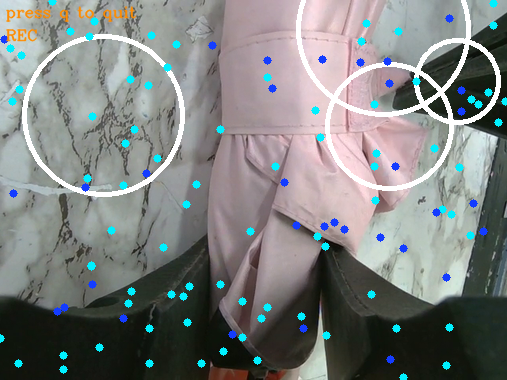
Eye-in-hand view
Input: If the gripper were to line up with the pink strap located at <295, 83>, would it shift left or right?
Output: right
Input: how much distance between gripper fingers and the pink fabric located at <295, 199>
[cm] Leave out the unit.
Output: 5.4
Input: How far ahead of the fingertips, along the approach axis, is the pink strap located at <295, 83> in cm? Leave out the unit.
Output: 0.6
